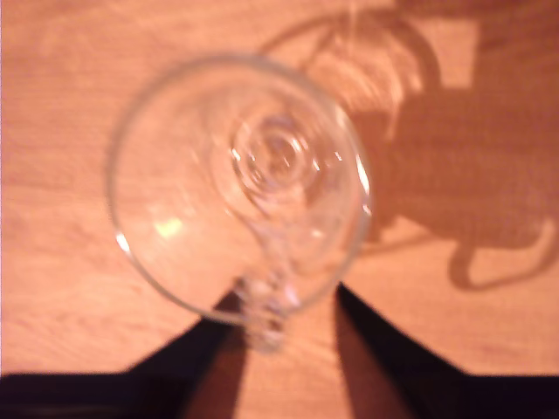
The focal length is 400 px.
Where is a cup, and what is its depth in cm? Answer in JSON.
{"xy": [202, 175], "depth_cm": 20.9}
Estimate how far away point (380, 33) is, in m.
0.187
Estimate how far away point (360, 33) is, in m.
0.188
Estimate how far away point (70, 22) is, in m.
0.197
